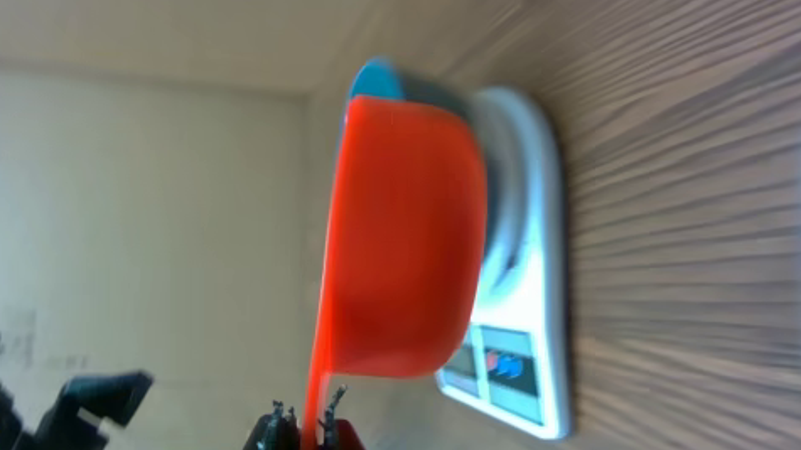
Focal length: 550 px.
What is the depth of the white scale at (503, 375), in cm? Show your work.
Real size ≈ 21.4 cm
Edges: (493, 88), (504, 421)
Apparent size = √((504 - 493)² + (421 - 88)²) = 333 px
Distance from the camera = focal length × real size / apparent size = 550 × 21.4 / 333 = 35.3 cm
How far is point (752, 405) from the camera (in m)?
0.21
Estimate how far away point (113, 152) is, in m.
1.02
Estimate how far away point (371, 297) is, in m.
0.10
